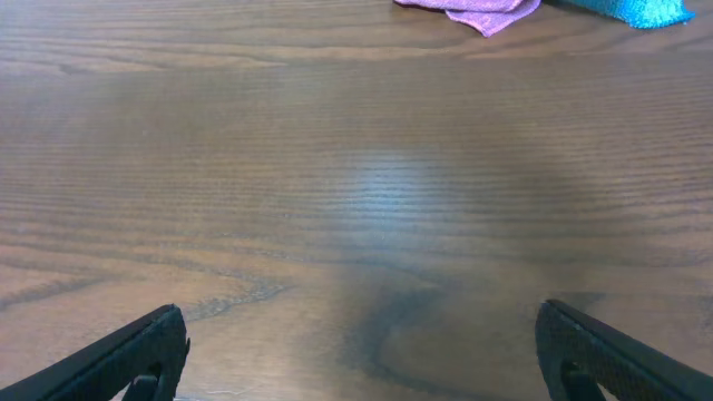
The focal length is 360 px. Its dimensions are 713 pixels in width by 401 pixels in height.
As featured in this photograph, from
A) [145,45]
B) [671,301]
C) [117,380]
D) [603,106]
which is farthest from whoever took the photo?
[145,45]

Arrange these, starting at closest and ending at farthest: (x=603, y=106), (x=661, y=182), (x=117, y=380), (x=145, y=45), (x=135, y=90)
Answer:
(x=117, y=380), (x=661, y=182), (x=603, y=106), (x=135, y=90), (x=145, y=45)

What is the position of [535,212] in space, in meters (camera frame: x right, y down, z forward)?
(0.103, 0.007, 0.204)

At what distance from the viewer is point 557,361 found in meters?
0.085

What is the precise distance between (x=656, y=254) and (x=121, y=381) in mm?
234

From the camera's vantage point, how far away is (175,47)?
31.1 cm

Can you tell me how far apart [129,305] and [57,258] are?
2.49 inches

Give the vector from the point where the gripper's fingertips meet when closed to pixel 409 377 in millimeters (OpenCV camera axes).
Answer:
(26, 48, 73)

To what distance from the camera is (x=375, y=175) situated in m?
0.226

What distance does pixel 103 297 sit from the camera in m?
0.201

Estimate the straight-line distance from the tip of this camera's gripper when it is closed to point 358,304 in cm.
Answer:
9.4

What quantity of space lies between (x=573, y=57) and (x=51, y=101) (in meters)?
0.407

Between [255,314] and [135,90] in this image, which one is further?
[135,90]

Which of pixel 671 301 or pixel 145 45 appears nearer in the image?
pixel 671 301

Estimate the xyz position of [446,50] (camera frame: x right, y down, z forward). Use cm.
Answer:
(7.2, -11.5, 27.9)

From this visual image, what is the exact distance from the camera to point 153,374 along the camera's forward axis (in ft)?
0.273

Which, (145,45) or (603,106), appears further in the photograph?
(145,45)

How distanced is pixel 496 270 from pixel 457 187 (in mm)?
53

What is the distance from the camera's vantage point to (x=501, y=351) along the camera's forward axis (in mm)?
169

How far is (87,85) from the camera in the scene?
0.972 feet

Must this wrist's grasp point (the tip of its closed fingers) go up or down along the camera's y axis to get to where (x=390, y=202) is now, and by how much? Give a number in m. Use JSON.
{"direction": "up", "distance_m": 0.033}

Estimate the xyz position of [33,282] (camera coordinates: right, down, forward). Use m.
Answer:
(-0.187, 0.049, 0.209)

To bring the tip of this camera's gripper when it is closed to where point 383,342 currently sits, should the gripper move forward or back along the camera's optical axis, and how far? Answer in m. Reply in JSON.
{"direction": "forward", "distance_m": 0.081}

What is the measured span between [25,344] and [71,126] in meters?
0.161

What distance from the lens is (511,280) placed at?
0.186 meters

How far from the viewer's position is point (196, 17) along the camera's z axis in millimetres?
331

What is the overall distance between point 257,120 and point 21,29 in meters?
0.288
